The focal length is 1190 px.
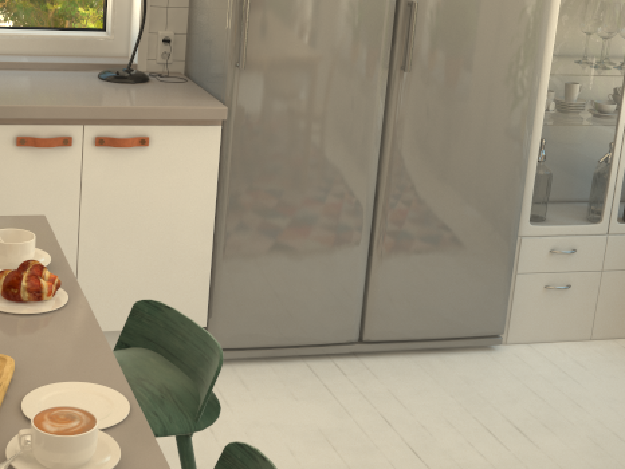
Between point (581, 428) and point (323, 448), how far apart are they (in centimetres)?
89

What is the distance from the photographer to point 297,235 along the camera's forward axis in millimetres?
4055

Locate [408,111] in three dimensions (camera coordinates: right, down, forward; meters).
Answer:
(0.32, -0.42, 4.06)

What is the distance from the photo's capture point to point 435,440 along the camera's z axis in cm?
378

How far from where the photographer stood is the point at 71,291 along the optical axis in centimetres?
229

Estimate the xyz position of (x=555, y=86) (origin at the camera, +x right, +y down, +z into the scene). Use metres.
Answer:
(0.86, -0.53, 4.31)

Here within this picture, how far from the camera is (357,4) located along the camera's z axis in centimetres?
387

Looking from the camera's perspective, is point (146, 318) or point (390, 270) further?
point (390, 270)

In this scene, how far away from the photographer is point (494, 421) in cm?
396

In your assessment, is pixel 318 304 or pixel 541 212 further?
pixel 541 212

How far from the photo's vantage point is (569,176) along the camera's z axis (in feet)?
14.6

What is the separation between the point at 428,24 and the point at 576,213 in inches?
39.4

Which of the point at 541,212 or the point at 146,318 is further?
the point at 541,212

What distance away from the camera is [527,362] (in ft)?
14.6

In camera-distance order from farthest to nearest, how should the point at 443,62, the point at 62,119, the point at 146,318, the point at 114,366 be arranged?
1. the point at 443,62
2. the point at 62,119
3. the point at 146,318
4. the point at 114,366

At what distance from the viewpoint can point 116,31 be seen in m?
4.27

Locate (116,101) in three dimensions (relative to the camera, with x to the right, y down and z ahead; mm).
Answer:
(-616, -418, 3683)

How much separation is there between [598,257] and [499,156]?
66cm

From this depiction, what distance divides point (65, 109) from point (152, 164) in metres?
0.35

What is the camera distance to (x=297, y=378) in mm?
4100

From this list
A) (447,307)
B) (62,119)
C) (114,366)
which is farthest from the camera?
(447,307)

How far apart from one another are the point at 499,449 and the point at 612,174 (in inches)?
49.8

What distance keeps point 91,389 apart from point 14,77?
2.25m
